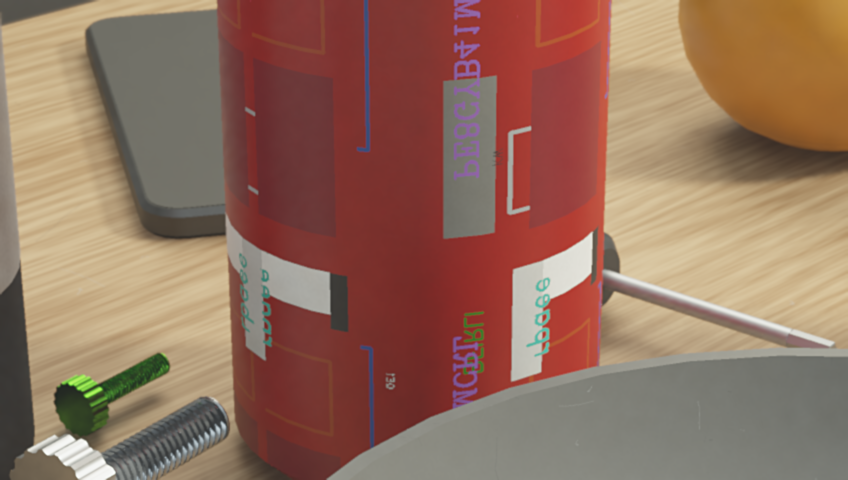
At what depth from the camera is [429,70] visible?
0.382 m

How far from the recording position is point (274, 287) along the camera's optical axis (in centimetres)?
41.0

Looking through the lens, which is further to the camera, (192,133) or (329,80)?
(192,133)

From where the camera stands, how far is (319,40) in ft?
1.257

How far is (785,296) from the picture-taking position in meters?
0.511

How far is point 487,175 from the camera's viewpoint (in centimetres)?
39.2

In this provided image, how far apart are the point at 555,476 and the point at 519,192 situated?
0.055 m

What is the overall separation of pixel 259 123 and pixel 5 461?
0.089 meters

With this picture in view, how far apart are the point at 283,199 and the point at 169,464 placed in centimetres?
5.8

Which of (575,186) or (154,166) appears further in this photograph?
(154,166)

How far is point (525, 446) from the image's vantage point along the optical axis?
37.0cm

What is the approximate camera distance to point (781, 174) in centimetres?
57.9

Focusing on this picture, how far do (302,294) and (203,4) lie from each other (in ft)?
1.053

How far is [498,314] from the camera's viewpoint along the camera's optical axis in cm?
40.4

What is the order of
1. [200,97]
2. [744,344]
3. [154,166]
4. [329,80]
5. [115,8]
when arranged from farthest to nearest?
[115,8] → [200,97] → [154,166] → [744,344] → [329,80]

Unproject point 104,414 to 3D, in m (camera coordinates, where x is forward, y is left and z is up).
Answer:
(0.448, 0.065, -0.036)

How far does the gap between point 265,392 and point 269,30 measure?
0.244 ft

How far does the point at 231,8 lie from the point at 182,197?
0.498ft

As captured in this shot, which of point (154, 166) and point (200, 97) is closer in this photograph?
point (154, 166)

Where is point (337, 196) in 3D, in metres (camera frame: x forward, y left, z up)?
(0.394, 0.015, 0.008)

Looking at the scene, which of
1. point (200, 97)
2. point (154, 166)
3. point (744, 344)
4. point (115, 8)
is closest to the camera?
point (744, 344)

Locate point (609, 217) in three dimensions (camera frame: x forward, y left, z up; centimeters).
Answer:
(55.3, -4.7, 0.6)

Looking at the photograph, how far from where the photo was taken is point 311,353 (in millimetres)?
410
